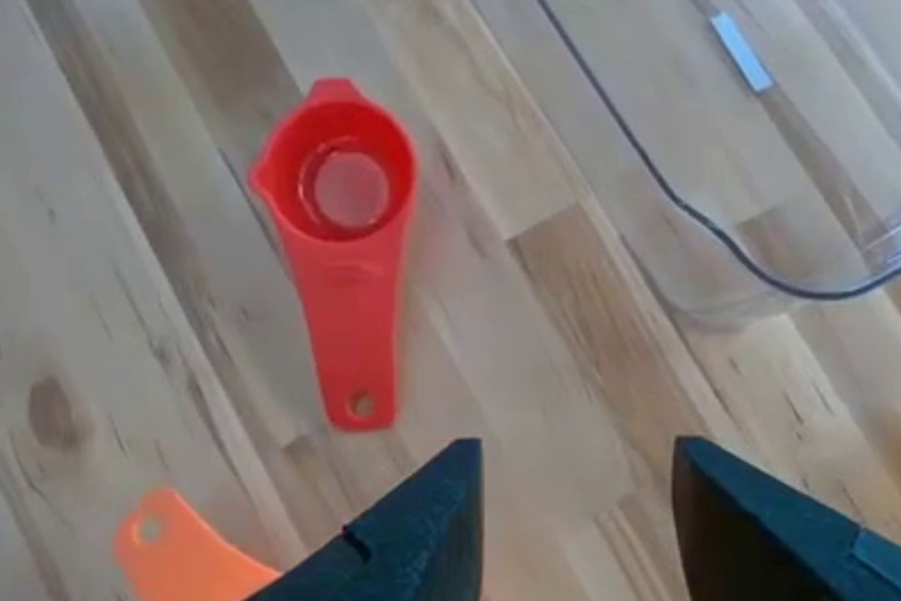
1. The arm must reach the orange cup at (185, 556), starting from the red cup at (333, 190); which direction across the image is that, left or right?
left
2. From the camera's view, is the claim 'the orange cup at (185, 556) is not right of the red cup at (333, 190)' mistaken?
no
